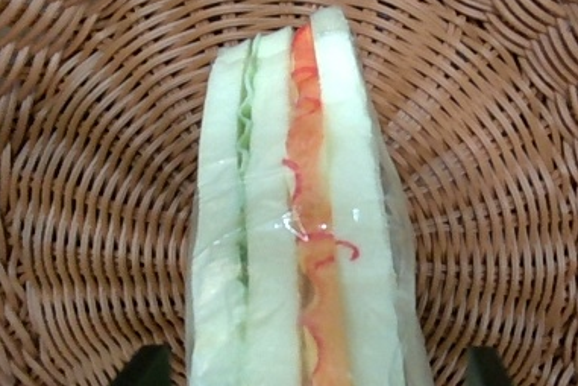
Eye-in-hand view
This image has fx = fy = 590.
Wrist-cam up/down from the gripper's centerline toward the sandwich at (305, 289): up
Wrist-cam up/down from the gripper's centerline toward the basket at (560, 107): up
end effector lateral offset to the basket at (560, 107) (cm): right 8
